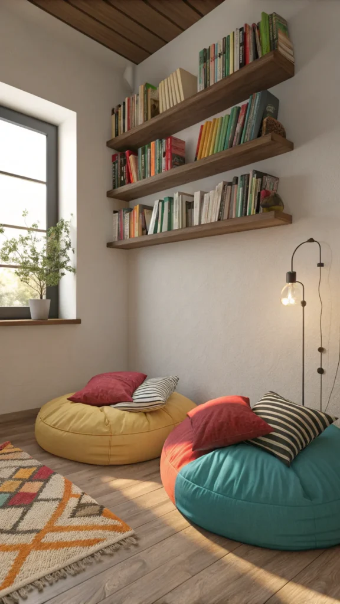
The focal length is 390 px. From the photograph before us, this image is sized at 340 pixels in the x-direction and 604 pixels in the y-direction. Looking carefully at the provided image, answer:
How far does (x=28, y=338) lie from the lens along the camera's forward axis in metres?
3.17

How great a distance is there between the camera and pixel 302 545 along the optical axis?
1468 millimetres

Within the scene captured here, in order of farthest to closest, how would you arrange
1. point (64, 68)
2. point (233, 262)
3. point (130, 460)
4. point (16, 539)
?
point (64, 68)
point (233, 262)
point (130, 460)
point (16, 539)

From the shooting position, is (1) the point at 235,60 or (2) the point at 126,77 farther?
(2) the point at 126,77

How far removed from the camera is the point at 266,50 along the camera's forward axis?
95.0 inches

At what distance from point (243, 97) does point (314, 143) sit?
0.67 m

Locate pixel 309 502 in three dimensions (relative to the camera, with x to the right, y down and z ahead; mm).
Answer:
(528, 764, 1500)

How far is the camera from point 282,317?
2508mm

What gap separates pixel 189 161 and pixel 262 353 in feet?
5.29

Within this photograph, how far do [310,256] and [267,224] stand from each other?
34 cm

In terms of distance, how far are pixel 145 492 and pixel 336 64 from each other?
2.58 meters

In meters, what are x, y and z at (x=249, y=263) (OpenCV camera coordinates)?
(0.55, -0.26, 2.70)

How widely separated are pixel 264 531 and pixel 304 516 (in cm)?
16

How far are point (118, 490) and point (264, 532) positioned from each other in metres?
0.79

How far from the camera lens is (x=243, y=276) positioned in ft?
9.00

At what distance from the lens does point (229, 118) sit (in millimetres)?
2621

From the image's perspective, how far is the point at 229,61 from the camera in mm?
2594

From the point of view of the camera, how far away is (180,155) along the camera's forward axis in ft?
10.0

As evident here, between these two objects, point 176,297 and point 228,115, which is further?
point 176,297

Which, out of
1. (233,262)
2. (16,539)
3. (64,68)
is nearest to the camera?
(16,539)

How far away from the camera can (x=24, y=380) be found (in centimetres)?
315

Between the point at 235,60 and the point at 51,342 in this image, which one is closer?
the point at 235,60

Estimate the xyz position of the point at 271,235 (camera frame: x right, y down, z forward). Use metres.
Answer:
(0.66, -0.43, 2.57)
